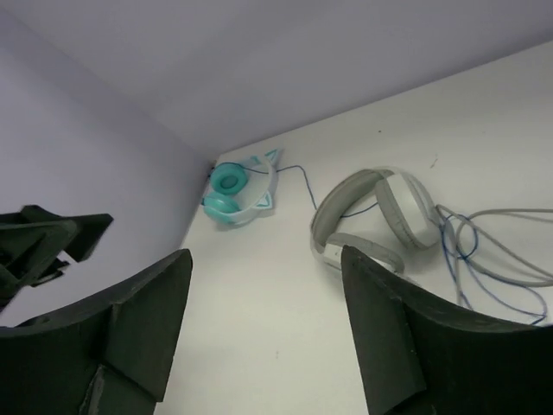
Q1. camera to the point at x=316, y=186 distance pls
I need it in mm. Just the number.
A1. 679

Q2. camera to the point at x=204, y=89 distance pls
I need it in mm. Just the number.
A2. 809

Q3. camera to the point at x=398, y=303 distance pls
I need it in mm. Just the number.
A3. 83

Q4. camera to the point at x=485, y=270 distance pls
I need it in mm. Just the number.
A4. 403

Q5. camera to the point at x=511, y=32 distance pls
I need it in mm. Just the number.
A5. 512

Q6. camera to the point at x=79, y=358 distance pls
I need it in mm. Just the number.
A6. 65

